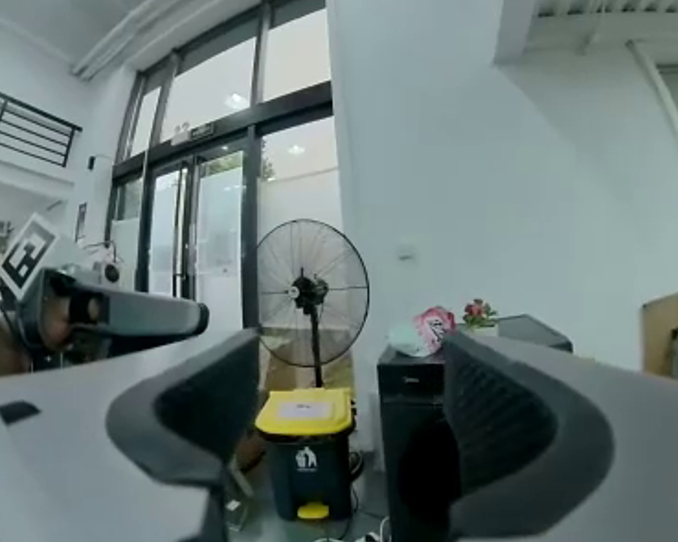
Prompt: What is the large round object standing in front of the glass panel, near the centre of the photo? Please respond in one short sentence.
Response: It is a black pedestal fan with a wire guard.

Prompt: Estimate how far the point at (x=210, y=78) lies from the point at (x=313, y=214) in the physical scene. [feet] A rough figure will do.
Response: 8 feet

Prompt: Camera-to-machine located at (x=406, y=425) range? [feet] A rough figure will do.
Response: 3 feet

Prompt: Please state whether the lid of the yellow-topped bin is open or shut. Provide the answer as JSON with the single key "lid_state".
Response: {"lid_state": "shut"}

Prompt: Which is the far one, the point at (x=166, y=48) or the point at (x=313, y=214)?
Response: The point at (x=166, y=48)

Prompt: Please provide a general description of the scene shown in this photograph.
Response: The photograph shows an interior with white walls and tall, dark-framed glass doors and windows, viewed between two grey and black gripper jaws in the foreground. Several items stand near the wall, including a fan, a pedal bin, and a black appliance with a few colourful items on top. Part of another mechanical device, with a black-and-white marker near it, is visible on the left.

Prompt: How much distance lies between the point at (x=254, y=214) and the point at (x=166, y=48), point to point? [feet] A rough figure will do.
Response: 11 feet

